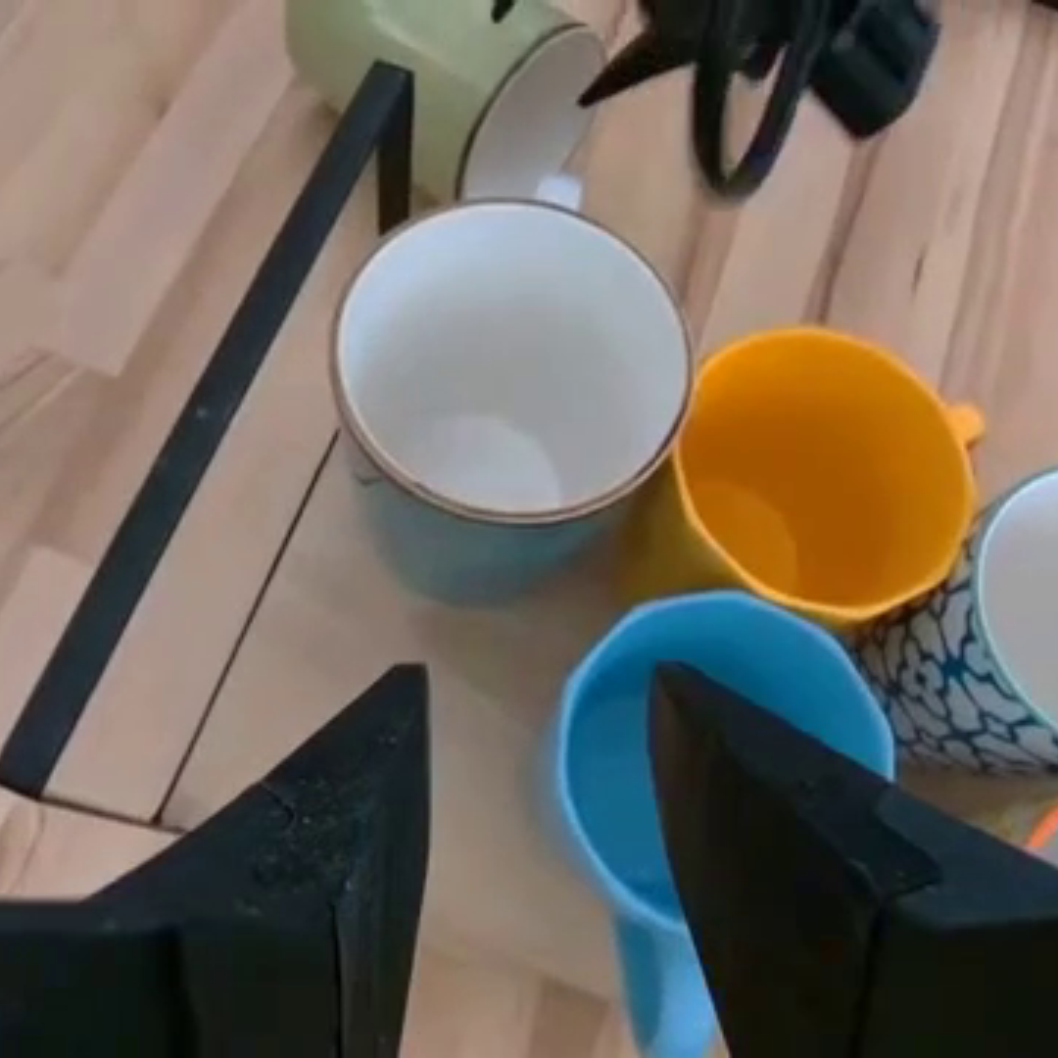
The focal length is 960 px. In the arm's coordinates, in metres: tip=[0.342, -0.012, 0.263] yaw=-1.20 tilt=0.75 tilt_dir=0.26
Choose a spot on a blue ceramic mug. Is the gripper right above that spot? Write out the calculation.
Blue ceramic mug: at (509, 351)
Spot straight below the gripper: (414, 849)
Offset right in the picture: about 0.017 m
Offset up in the picture: about 0.130 m
Picture right, in the arm's axes = (cos(yaw), sin(yaw)) = (cos(-1.20), sin(-1.20)) = (0.362, -0.932)
Picture up, in the arm's axes = (-sin(yaw), cos(yaw)) = (0.932, 0.362)
Move = offset right * picture right + offset up * picture up = 0.017 * (0.362, -0.932) + 0.130 * (0.932, 0.362) = (0.127, 0.031) m
Target = tip + move = (0.342, -0.012) + (0.127, 0.031) = (0.469, 0.019) m
Distance to move = sqrt(0.127^2 + 0.031^2) = 0.131 m
Lined up (within 0.02 m)? 0.131 >= 0.02, so no
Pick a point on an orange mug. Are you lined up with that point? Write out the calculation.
Orange mug: at (809, 501)
Spot straight below the gripper: (414, 849)
Offset right in the picture: about 0.134 m
Offset up in the picture: about 0.114 m
Picture right, in the arm's axes = (cos(yaw), sin(yaw)) = (cos(-1.20), sin(-1.20)) = (0.362, -0.932)
Picture up, in the arm's axes = (-sin(yaw), cos(yaw)) = (0.932, 0.362)
Move = offset right * picture right + offset up * picture up = 0.134 * (0.362, -0.932) + 0.114 * (0.932, 0.362) = (0.155, -0.084) m
Target = tip + move = (0.342, -0.012) + (0.155, -0.084) = (0.497, -0.096) m
Distance to move = sqrt(0.155^2 + (-0.084)^2) = 0.176 m
Lined up (within 0.02 m)? 0.176 >= 0.02, so no
